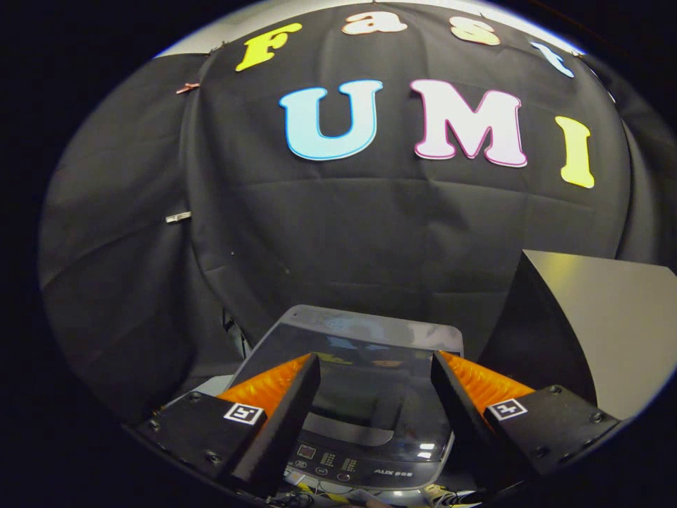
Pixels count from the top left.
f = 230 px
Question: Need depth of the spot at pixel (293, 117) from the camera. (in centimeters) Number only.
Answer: 60.4

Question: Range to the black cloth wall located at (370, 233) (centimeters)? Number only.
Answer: 69.7

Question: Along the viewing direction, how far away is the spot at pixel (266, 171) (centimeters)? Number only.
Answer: 69.5

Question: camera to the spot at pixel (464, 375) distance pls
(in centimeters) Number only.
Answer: 9.7

